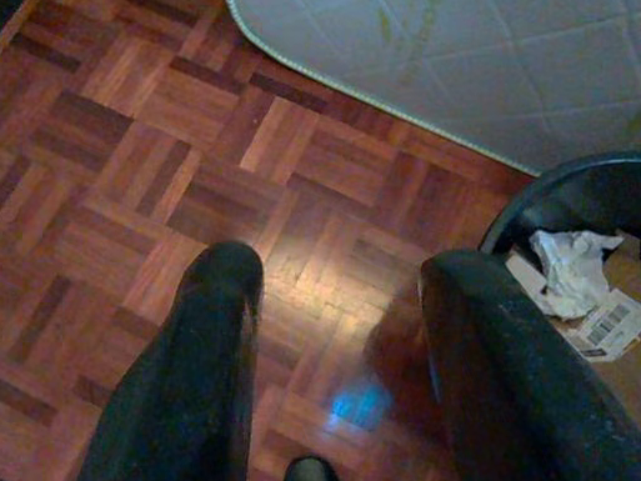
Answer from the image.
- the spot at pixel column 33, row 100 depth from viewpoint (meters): 0.725
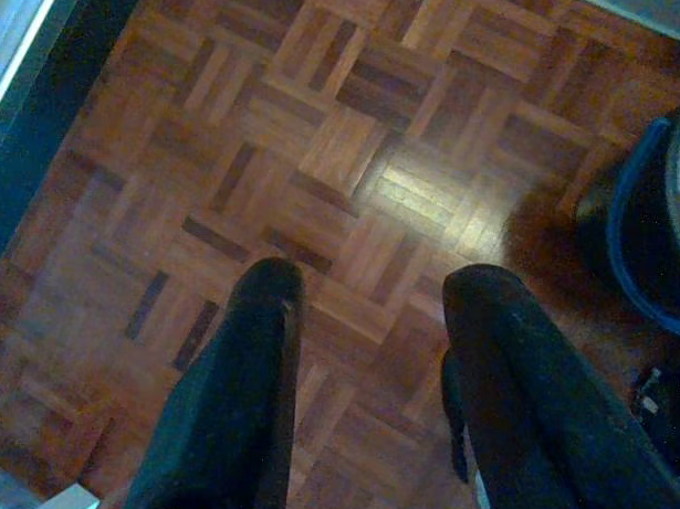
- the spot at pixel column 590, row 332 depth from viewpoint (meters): 0.613
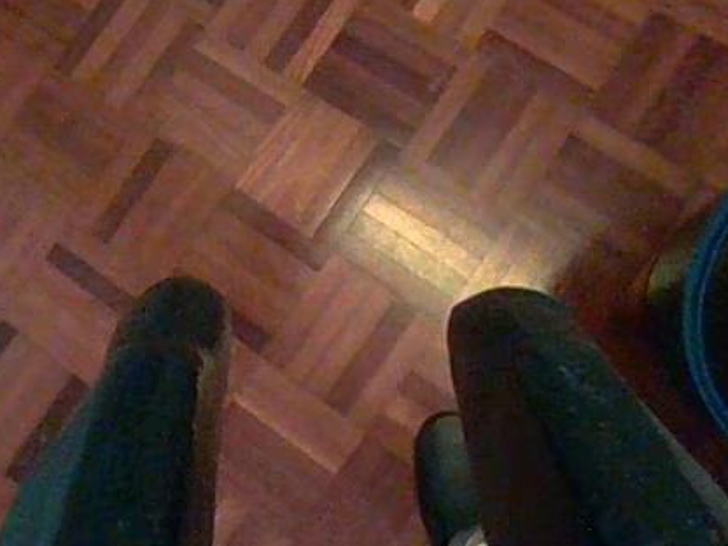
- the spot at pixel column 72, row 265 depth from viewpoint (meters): 0.688
